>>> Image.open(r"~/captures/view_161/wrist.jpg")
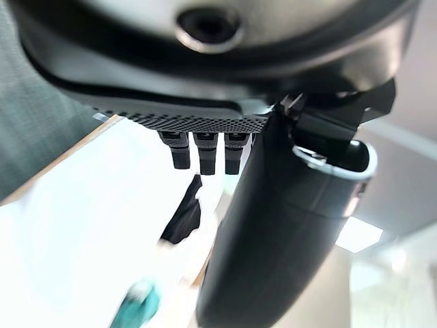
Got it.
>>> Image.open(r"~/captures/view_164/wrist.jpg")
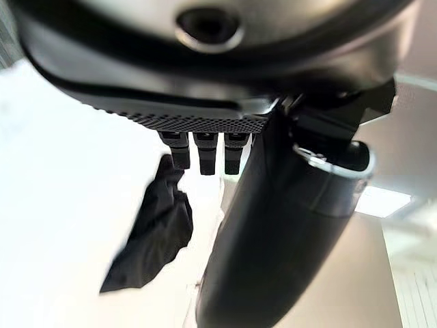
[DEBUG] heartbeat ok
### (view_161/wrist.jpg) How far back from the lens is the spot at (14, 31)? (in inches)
~22.8 inches

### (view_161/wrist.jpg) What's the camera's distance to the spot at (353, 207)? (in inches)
~2.4 inches

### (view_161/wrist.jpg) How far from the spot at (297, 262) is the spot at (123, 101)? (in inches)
~2.9 inches

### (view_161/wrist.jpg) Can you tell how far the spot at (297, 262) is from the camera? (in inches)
~2.7 inches

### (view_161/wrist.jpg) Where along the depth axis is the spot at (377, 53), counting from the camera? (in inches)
~2.0 inches

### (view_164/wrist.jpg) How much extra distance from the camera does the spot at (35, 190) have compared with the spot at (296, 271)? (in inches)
~7.0 inches

